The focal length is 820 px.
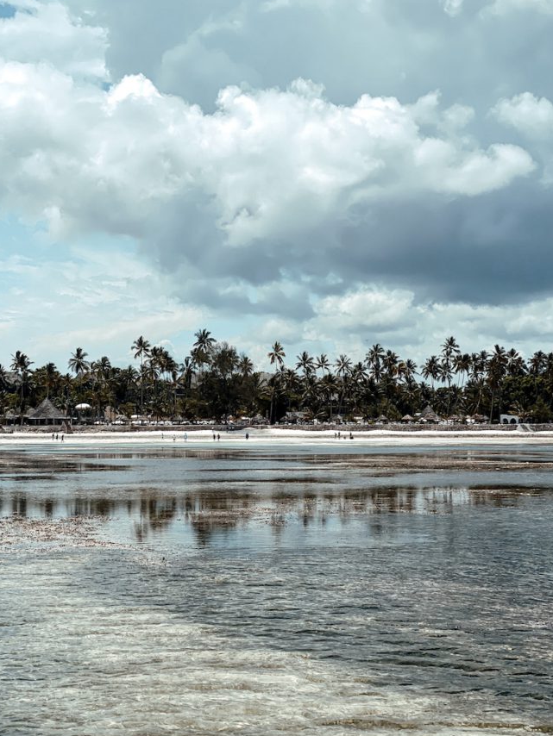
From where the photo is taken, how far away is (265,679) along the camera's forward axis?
1053 centimetres

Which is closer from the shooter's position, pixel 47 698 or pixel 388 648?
pixel 47 698

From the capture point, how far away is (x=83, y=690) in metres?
10.0

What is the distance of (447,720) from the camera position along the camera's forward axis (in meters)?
9.15

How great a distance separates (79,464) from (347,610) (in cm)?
4954

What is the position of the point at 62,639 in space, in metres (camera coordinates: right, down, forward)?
(-3.24, 4.12, 12.34)

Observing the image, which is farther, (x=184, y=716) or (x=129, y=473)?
(x=129, y=473)

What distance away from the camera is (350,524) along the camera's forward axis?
1021 inches

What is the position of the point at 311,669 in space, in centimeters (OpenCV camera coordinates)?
(47, 404, 1097)

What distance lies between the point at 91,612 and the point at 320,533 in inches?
432

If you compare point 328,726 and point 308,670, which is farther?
point 308,670

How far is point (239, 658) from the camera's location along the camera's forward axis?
11442 millimetres

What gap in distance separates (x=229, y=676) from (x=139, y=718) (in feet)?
5.84

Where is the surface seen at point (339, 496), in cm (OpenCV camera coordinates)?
(269, 554, 3507)

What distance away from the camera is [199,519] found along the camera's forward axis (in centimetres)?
2711

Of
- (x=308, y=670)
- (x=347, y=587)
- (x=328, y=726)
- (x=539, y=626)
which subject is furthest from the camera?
(x=347, y=587)

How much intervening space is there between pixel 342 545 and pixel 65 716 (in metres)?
13.1

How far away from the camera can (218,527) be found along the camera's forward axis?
25.0m

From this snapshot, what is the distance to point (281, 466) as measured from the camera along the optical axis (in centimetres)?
5930

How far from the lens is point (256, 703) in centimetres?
967

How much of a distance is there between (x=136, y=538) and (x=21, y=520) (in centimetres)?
607

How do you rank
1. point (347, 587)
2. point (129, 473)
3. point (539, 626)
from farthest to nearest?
1. point (129, 473)
2. point (347, 587)
3. point (539, 626)

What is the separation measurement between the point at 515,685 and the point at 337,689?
2.24m
